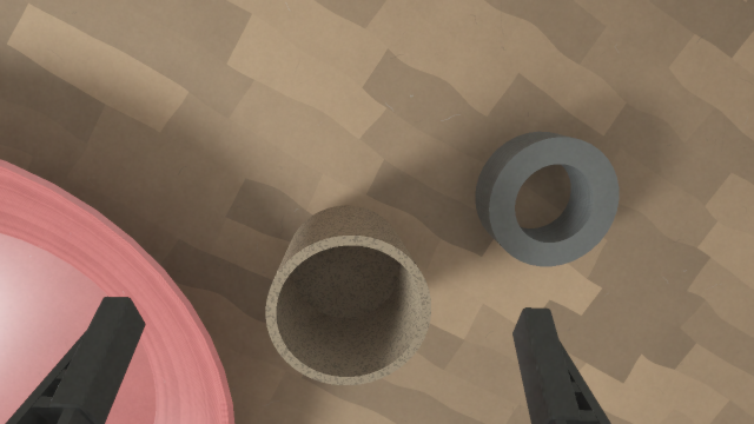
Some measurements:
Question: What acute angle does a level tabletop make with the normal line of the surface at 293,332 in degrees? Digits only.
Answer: 3

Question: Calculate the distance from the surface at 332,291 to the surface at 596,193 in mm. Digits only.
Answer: 113

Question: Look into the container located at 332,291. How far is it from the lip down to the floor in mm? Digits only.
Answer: 39

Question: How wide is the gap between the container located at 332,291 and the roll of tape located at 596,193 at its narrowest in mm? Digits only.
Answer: 34

